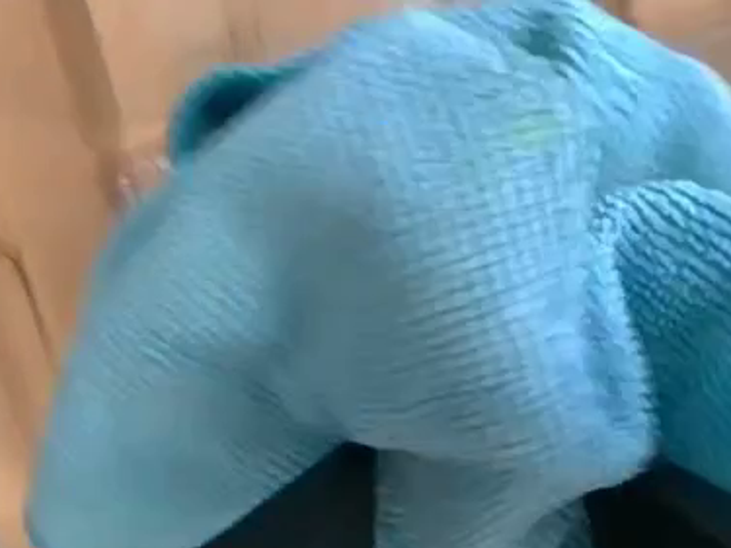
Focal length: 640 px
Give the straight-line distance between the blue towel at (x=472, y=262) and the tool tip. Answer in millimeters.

45 mm

